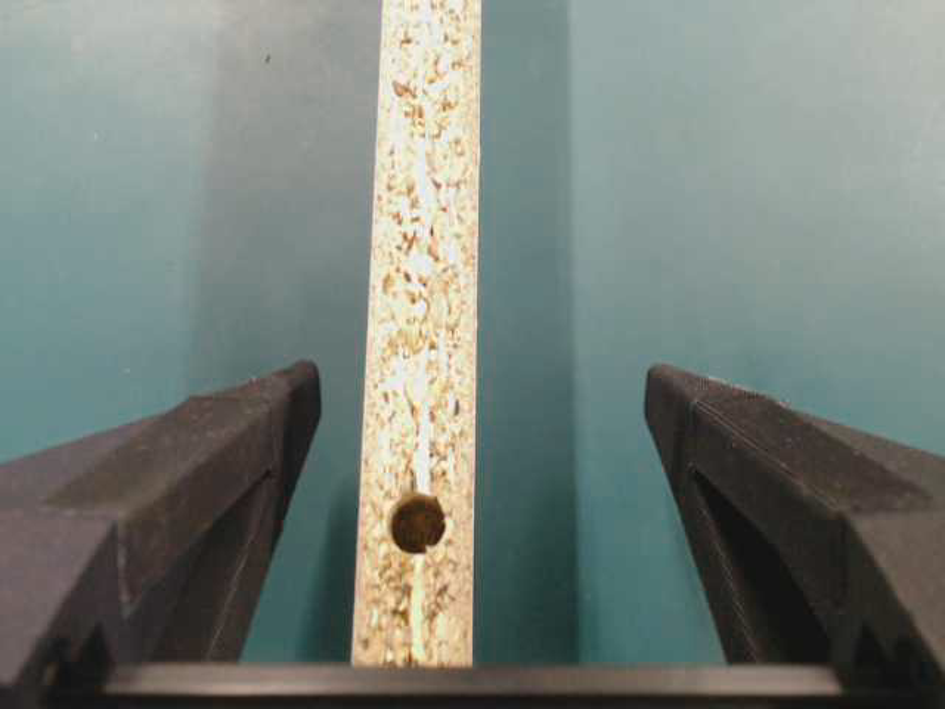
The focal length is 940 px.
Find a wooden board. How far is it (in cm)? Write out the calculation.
Location: (424, 296)
Edges: (368, 332), (476, 333)
Size in pixels = √((476 − 368)² + (333 − 332)²) = 108 px
Real size ≈ 1.5 cm
Distance = focal length × real size ÷ size in pixels = 940 × 1.5 ÷ 108 = 13.1 cm
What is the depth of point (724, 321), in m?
0.19
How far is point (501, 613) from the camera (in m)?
0.17
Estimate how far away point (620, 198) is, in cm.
19.5
